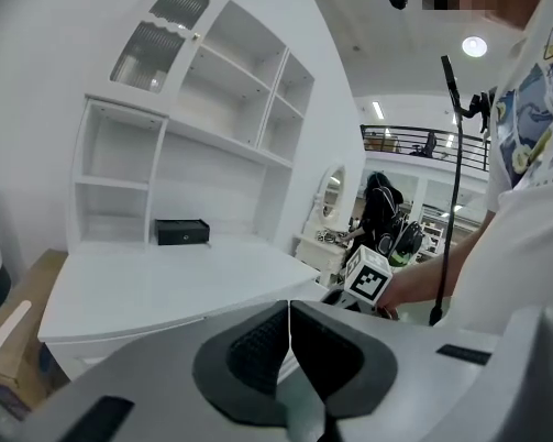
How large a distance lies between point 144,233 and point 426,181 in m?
3.880

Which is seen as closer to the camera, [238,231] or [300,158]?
[238,231]

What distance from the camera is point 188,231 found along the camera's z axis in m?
0.708

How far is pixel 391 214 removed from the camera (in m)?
1.079

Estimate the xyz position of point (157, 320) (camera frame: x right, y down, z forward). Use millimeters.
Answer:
(-267, 219, 297)

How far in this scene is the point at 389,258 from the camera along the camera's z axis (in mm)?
1079

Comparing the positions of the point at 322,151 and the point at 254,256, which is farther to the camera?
the point at 322,151

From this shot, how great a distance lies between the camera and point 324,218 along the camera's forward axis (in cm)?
173.5

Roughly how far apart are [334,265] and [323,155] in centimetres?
99.8

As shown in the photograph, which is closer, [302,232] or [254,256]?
[254,256]

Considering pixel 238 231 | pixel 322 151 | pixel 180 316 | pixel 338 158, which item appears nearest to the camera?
pixel 180 316

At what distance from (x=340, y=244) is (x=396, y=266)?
0.494m

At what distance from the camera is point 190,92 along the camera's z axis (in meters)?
0.636

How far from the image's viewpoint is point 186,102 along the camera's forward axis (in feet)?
2.105

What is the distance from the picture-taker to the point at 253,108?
0.755m

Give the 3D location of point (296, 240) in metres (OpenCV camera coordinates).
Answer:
(0.184, 0.182, 1.544)

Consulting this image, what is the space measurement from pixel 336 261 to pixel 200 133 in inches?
50.00

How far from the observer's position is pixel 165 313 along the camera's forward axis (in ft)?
1.065

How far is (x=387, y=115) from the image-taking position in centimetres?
348.5

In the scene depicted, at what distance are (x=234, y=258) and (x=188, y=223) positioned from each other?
29.6 cm

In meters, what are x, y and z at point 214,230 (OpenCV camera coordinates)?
(-0.360, 0.054, 0.950)

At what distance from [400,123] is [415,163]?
5.900 feet

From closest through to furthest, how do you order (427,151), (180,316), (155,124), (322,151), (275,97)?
(180,316)
(155,124)
(275,97)
(322,151)
(427,151)
